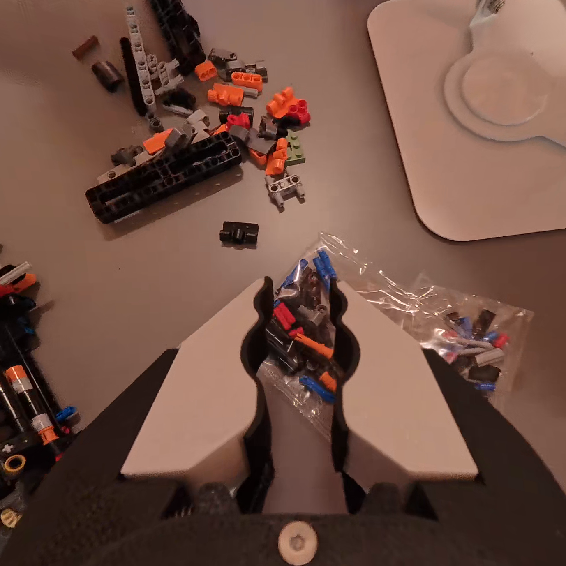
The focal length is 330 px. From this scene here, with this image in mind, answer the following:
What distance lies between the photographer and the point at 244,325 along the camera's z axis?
102 millimetres

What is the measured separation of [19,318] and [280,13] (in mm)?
310

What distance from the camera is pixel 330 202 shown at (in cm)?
23.9

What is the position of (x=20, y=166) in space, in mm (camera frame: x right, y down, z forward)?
(-187, -80, 260)

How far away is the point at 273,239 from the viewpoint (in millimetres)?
231

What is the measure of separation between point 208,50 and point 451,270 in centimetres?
26.0

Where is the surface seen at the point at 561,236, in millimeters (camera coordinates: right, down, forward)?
(192, -30, 220)

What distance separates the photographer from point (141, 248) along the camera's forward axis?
23.3 cm

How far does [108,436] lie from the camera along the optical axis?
0.068m

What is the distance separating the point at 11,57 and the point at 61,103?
0.218 ft

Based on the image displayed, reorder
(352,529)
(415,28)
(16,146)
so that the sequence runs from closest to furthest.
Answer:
(352,529), (16,146), (415,28)

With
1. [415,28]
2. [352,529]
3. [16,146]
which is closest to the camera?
[352,529]

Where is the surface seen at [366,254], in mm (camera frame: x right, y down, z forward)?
(58, -17, 223)

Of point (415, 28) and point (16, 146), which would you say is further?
point (415, 28)

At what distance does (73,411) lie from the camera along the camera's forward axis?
18.8 centimetres

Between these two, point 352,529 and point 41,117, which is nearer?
point 352,529

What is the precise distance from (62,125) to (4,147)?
0.043 metres

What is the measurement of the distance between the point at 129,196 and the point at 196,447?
203 mm

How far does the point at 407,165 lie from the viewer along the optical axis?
0.796 feet

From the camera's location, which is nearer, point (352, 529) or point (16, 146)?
point (352, 529)

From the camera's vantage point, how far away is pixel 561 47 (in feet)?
0.901

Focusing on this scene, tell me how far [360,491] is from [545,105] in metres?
0.302

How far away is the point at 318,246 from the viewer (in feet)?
0.745
